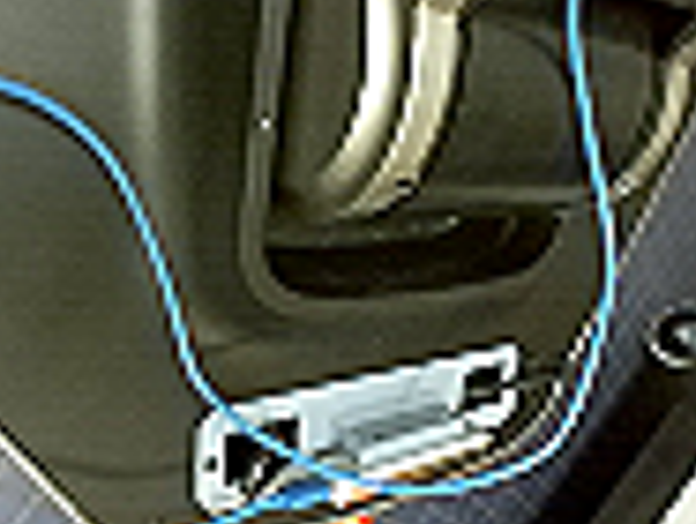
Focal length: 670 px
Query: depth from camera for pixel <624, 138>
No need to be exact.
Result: 29 centimetres
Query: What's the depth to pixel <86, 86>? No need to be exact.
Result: 25 centimetres
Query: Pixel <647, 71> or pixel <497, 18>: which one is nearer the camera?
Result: pixel <497, 18>
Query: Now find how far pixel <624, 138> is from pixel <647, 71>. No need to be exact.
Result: 3 centimetres
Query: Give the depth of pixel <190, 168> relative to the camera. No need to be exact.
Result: 27 centimetres
